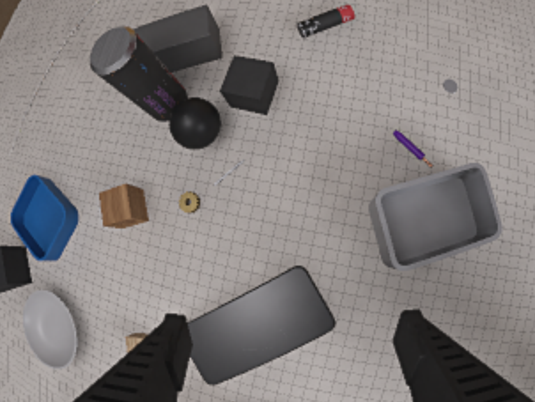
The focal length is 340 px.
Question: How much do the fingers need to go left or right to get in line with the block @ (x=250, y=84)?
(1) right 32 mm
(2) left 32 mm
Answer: (2)

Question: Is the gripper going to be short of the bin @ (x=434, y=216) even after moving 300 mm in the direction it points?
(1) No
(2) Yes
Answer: (1)

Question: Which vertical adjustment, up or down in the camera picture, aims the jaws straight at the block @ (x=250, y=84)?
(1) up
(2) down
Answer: (1)

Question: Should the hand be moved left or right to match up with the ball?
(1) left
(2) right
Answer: (1)

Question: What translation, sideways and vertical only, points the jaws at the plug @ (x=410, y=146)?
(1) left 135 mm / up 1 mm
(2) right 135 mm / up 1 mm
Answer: (2)

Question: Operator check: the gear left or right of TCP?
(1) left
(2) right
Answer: (1)

